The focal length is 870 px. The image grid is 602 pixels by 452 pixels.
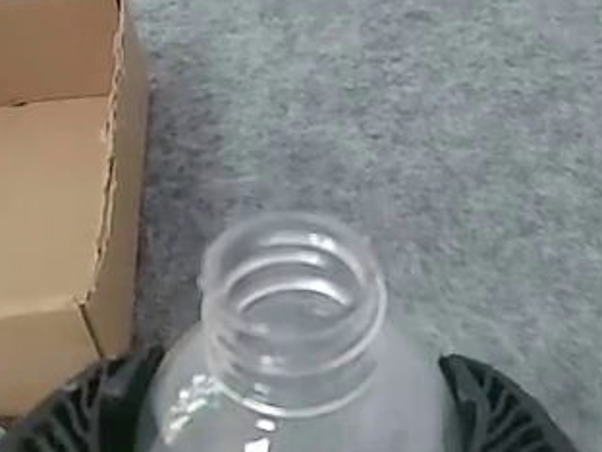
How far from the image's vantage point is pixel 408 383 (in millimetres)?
115

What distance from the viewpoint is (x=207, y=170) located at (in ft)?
1.112

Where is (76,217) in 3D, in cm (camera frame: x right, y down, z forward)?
(-8.4, -0.3, 32.6)

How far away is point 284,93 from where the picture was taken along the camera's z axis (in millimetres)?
365

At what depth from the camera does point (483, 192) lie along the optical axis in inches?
12.54

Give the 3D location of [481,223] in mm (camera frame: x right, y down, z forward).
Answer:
(64, -1, 309)

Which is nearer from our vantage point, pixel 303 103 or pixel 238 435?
pixel 238 435

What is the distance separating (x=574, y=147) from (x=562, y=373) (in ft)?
0.327

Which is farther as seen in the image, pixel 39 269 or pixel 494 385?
pixel 39 269

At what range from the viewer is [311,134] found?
1.139ft

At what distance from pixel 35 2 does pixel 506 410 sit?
0.279 metres

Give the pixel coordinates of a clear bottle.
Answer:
(290, 311)

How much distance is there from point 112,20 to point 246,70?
0.209 ft

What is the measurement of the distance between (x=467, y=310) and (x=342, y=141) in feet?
0.302

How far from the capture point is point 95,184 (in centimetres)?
33.6

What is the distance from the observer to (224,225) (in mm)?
319

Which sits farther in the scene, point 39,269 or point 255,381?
point 39,269

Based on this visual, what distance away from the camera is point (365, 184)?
0.326 metres
